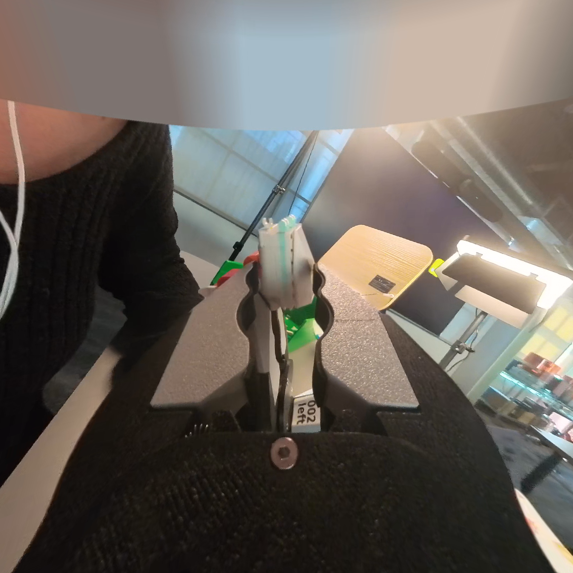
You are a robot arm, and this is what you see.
point (x=24, y=208) depth: 147mm
farther object (point (x=571, y=308) | point (x=549, y=534)): Point (x=571, y=308)
point (x=315, y=225) distance to camera: 1673mm
point (x=24, y=208) ↔ point (x=571, y=308) distance: 7047mm
